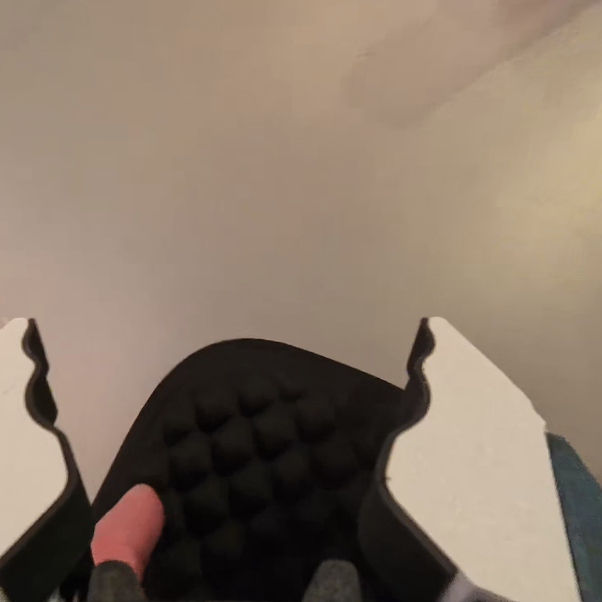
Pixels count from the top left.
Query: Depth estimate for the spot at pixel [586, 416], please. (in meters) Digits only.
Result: 0.165
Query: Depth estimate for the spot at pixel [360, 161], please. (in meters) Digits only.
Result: 0.207
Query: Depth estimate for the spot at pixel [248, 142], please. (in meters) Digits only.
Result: 0.213
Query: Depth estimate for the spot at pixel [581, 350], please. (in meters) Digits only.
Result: 0.174
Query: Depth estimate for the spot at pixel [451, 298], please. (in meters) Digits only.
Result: 0.182
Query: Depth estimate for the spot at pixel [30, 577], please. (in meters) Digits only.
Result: 0.054
